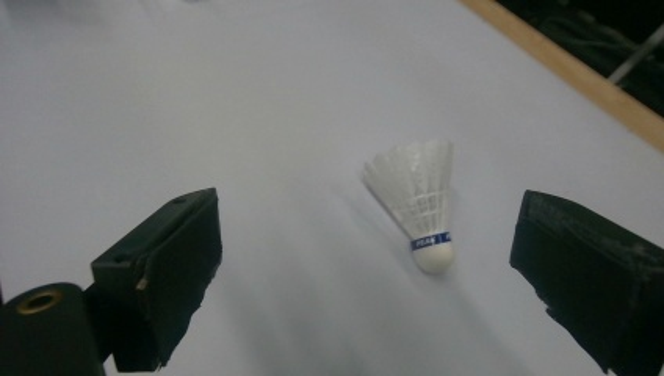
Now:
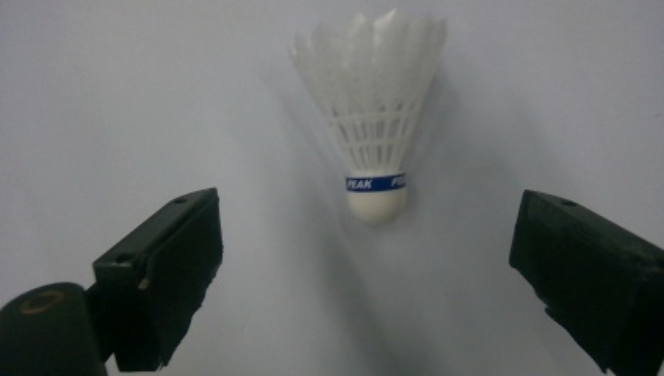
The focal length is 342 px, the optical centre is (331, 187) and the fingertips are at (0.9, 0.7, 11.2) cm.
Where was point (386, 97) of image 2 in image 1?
[434, 184]
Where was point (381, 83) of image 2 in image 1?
[432, 175]
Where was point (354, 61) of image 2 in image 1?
[419, 164]
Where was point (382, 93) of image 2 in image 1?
[432, 181]
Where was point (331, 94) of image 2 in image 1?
[402, 185]
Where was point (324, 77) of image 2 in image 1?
[397, 176]
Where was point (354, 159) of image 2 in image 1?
[418, 226]
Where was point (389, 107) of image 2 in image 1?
[436, 189]
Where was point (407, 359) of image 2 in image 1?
out of view
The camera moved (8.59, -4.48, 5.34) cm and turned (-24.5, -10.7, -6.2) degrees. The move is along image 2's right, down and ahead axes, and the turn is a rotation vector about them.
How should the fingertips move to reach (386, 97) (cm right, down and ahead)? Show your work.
In image 1: (434, 184)
Lens distortion: small
With the camera's turn undone = (434, 184) rotated by (24.5, 10.7, 6.2) degrees = (533, 38)
Disparity in x = 533 − 386 = 147 px
Pixels from centre = 533 − 331 = 202 px
Depth = (focal length × move right − pixels from centre × move ahead) ÷ disparity = (342 × 8.59 − 202 × 5.34) ÷ 147 = (2937.78 − 1078.68) ÷ 147 = 1859.1 ÷ 147 = 12.6 cm
Right of the camera = (x − centre x) × depth ÷ focal length = (386 − 331) × 12.6 ÷ 342 = 2.0 cm
Down from the camera = (y − centre y) × depth ÷ focal length = (97 − 187) × 12.6 ÷ 342 = -3.3 cm
Offset = (right, down, depth) − fingertips = (2.0, -3.3, 12.6) − (0.9, 0.7, 11.2) = (1.1, -4.0, 1.4) cm
Between the fingers? no
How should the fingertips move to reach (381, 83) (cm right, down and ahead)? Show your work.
In image 1: (432, 175)
Lens distortion: small
With the camera's turn undone = (432, 175) rotated by (24.5, 10.7, 6.2) degrees = (534, 26)
Disparity in x = 534 − 381 = 153 px
Pixels from centre = 534 − 331 = 203 px
Depth = (focal length × move right − pixels from centre × move ahead) ÷ disparity = (342 × 8.59 − 203 × 5.34) ÷ 153 = (2937.78 − 1084.02) ÷ 153 = 1853.76 ÷ 153 = 12.1 cm
Right of the camera = (x − centre x) × depth ÷ focal length = (381 − 331) × 12.1 ÷ 342 = 1.8 cm
Down from the camera = (y − centre y) × depth ÷ focal length = (83 − 187) × 12.1 ÷ 342 = -3.7 cm
Offset = (right, down, depth) − fingertips = (1.8, -3.7, 12.1) − (0.9, 0.7, 11.2) = (0.9, -4.4, 0.9) cm
Between the fingers? no
